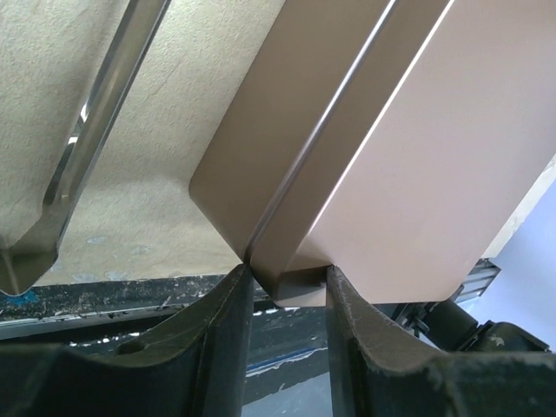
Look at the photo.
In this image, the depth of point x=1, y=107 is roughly 0.12m.
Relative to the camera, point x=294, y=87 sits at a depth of 0.14m.
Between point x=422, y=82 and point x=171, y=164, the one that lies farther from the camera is point x=171, y=164.
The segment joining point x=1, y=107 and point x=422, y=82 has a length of 0.13m.
